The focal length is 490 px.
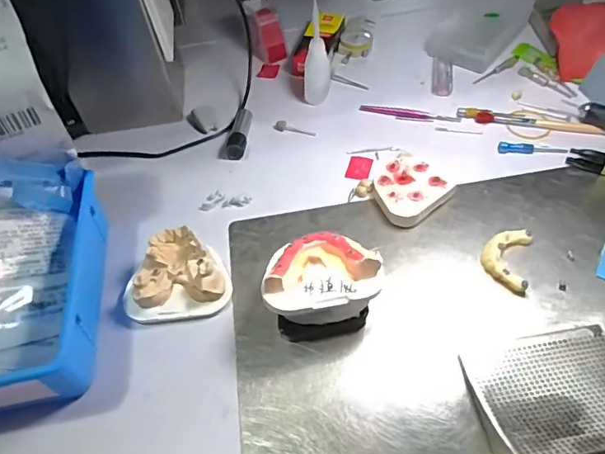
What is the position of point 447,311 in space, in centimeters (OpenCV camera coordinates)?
(10.5, 6.1, 35.2)

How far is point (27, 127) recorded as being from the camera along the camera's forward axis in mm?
324

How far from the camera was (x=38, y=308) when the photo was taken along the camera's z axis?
339 mm

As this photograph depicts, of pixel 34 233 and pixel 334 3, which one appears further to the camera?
pixel 334 3

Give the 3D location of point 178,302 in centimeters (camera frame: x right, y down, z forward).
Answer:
(-9.3, 5.6, 36.6)

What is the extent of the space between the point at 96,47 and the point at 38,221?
21.5cm

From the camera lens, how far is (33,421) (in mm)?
327

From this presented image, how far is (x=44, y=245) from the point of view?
34.8 cm

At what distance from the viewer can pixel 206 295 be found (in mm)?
357

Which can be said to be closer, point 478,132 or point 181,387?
point 181,387

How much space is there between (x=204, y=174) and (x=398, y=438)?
0.923 feet

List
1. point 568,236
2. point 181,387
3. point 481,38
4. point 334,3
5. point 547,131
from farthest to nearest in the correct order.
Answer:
point 334,3 → point 481,38 → point 547,131 → point 568,236 → point 181,387

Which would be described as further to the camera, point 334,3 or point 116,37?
point 334,3

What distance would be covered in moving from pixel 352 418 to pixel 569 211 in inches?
9.57

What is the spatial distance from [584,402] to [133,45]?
0.512 m

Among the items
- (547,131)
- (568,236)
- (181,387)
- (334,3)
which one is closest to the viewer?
(181,387)

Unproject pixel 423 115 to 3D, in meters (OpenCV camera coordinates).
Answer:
(0.119, -0.109, 0.478)

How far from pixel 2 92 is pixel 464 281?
0.339 metres

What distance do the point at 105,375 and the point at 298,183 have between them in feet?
0.718

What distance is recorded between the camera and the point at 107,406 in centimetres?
33.2

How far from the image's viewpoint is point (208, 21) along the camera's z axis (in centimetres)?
60.9

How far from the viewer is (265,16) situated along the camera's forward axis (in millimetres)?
525

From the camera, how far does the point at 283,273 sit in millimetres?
332
